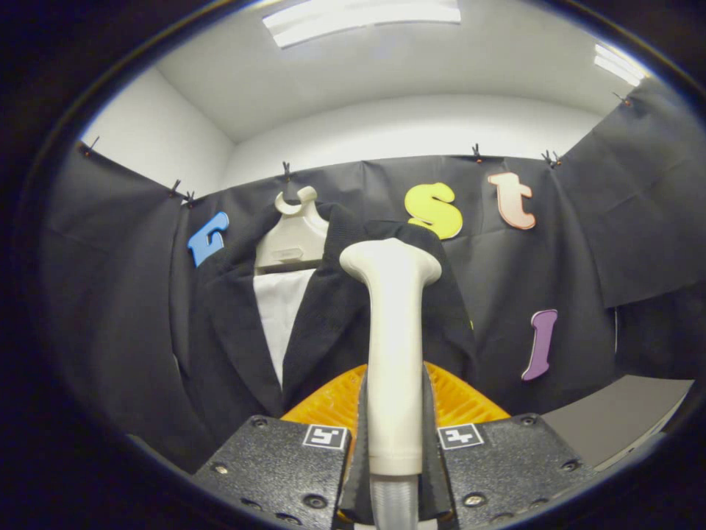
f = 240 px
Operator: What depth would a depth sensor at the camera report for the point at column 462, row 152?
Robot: The point at column 462, row 152 lies at roughly 83.7 cm from the camera.
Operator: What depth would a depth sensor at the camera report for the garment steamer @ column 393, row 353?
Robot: The garment steamer @ column 393, row 353 lies at roughly 11.1 cm from the camera.
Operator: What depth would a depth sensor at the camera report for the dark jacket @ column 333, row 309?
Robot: The dark jacket @ column 333, row 309 lies at roughly 23.8 cm from the camera.
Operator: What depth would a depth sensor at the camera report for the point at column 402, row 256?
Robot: The point at column 402, row 256 lies at roughly 15.9 cm from the camera.
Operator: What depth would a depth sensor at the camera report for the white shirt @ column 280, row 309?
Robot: The white shirt @ column 280, row 309 lies at roughly 25.7 cm from the camera.
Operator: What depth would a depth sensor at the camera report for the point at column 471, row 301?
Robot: The point at column 471, row 301 lies at roughly 64.2 cm from the camera.
